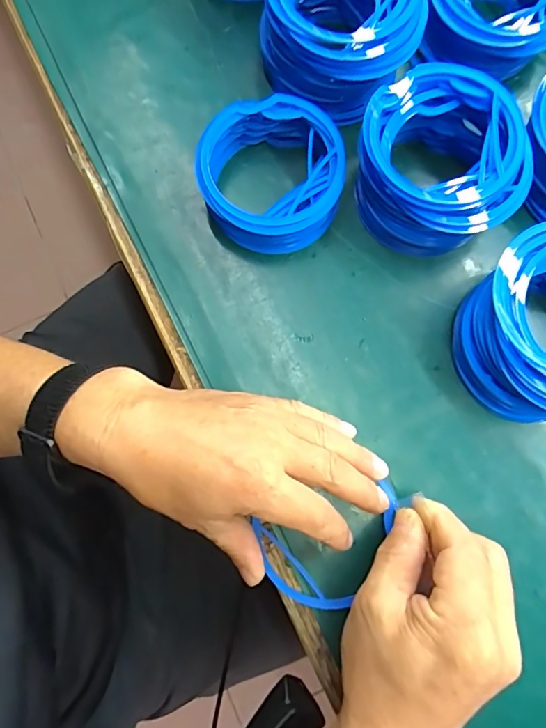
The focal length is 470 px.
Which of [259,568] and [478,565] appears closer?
[478,565]

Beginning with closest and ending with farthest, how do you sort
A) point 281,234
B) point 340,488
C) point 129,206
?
1. point 340,488
2. point 281,234
3. point 129,206

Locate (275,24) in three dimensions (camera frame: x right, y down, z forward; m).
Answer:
(0.002, -0.229, 0.312)

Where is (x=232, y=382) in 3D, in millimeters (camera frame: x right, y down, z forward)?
(-27, 12, 317)

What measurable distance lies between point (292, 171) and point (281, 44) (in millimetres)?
82

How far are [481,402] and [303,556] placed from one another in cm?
15.4

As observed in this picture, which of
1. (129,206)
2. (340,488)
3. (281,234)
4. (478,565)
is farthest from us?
(129,206)

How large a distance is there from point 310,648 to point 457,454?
0.153 metres

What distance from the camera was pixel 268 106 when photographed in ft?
1.042

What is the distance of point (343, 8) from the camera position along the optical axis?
360mm

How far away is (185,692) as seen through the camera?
1.590 ft

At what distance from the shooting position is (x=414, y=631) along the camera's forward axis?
0.233 m

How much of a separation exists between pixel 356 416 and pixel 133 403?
145 millimetres

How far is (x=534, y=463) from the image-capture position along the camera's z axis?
12.31 inches

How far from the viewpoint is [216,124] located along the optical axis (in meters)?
0.317

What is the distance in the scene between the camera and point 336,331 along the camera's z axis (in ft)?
1.071

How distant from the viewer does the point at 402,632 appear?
237 millimetres

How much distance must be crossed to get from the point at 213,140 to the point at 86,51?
14.7 cm

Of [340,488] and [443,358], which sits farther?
[443,358]

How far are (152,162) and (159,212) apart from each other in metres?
0.038

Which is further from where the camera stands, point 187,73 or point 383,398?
point 187,73

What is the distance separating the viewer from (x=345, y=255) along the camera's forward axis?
0.335 metres

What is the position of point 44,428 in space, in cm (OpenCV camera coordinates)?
(-12.7, 3.6, 26.3)
